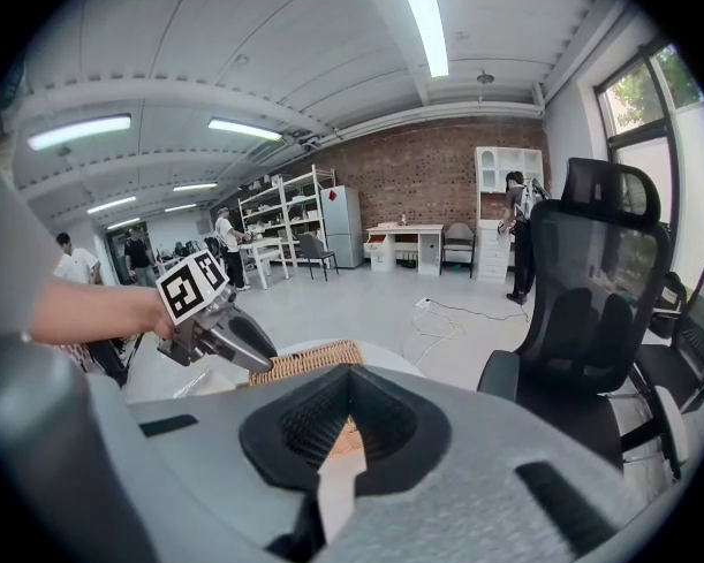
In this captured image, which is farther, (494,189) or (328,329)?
(494,189)

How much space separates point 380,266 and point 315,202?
84.33 inches

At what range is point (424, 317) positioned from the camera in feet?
5.51

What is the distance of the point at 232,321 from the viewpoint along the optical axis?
0.23 meters

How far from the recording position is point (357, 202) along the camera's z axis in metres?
3.29

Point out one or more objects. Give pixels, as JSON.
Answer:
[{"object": "box", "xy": [307, 360]}]

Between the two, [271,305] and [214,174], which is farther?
[214,174]

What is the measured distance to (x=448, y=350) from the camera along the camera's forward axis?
48.10 inches

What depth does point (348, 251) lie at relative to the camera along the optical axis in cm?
332.9

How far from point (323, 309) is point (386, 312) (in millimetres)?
767

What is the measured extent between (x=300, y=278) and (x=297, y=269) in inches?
24.25

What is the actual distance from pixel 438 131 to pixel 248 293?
4.36 metres

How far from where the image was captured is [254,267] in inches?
182.77

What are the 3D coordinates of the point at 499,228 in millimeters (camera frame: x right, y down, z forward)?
(1904, -680, 1801)

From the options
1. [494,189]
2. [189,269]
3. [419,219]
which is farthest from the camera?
[419,219]

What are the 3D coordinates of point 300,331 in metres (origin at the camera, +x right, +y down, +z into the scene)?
(-0.535, 0.514, 1.716)

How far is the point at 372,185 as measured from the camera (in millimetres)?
3134

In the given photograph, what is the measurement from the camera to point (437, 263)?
8.731 ft
